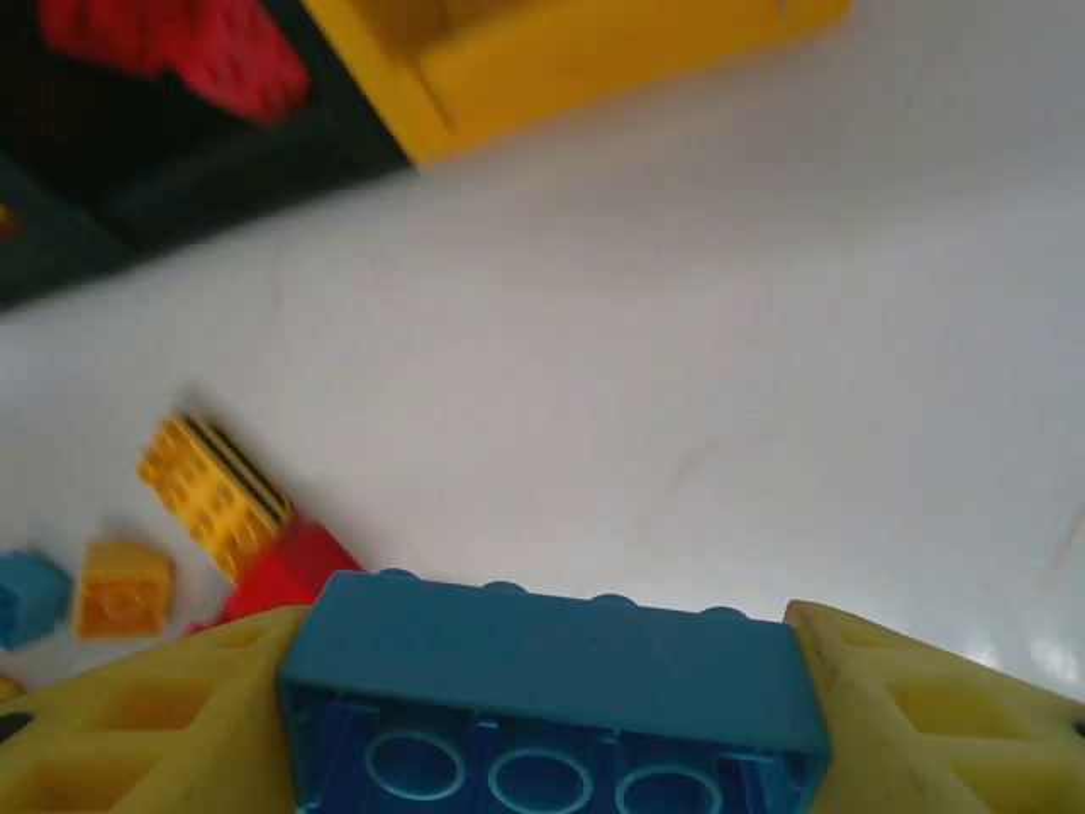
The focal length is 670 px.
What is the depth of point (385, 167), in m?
0.196
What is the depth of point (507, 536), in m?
0.236
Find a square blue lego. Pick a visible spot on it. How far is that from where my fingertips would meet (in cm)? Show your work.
Where the fingertips would meet: pixel (548, 645), depth ≈ 9.4 cm
Square blue lego: pixel (36, 589), depth ≈ 29.5 cm
Ahead = object depth − fingertip depth = 29.5 − 9.4 = 20.1 cm
Right of the fingertips ≈ -22.7 cm
Down from the fingertips ≈ 4.8 cm
Total distance = √(ahead² + right² + down²) = √(20.1² + (-22.7)² + 4.8²) = 30.7 cm
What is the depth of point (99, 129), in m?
0.225
